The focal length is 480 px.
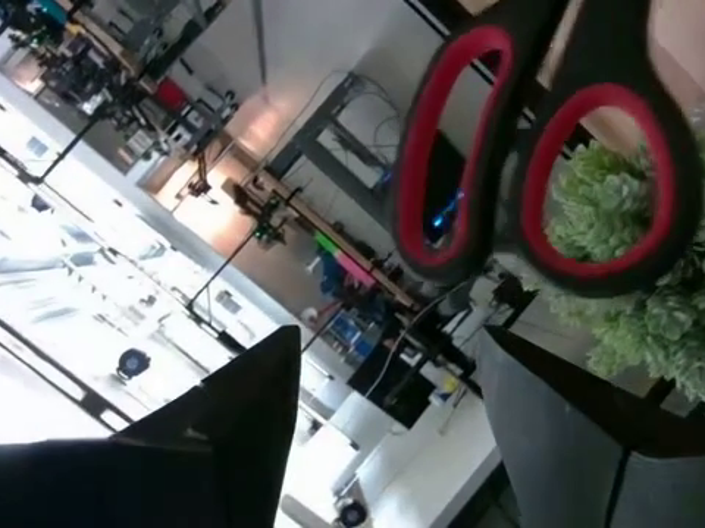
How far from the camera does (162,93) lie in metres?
3.546

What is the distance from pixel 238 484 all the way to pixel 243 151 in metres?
3.797

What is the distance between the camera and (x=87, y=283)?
12.045ft

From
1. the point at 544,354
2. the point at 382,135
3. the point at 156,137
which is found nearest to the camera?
the point at 544,354

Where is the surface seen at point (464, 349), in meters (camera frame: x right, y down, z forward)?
(0.798, 0.610, 3.371)

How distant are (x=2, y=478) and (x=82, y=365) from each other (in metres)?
3.796

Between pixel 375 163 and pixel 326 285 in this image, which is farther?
pixel 326 285

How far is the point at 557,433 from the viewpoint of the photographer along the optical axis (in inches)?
2.82

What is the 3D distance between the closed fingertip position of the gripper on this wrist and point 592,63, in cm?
8.9

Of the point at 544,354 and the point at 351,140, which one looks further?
the point at 351,140

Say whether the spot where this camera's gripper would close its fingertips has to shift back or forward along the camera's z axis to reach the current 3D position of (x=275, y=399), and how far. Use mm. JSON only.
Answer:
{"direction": "back", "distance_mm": 30}

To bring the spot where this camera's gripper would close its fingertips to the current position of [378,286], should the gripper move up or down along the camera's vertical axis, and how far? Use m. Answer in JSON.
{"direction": "down", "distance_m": 0.141}

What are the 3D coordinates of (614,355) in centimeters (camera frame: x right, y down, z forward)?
(13.7, 4.8, 24.6)

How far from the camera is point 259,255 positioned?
3600mm

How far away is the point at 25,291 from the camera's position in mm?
3289

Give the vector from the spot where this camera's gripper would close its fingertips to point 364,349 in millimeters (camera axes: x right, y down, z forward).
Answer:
(80, 606, 3360)

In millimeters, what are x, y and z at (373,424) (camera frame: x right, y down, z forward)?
(157, 1188, 3501)

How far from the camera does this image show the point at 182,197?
368.9 centimetres

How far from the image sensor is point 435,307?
3.324 m

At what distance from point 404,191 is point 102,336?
3.868 meters

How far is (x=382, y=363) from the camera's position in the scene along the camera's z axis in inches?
131.54

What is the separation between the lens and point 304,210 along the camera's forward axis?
3265 mm

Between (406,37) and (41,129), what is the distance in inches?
110.42

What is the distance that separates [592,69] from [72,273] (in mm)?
4154

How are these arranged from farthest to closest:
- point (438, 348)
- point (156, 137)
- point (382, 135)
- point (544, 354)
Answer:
point (156, 137) > point (438, 348) > point (382, 135) > point (544, 354)

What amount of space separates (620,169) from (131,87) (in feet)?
12.327

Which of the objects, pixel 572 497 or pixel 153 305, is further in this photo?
pixel 153 305
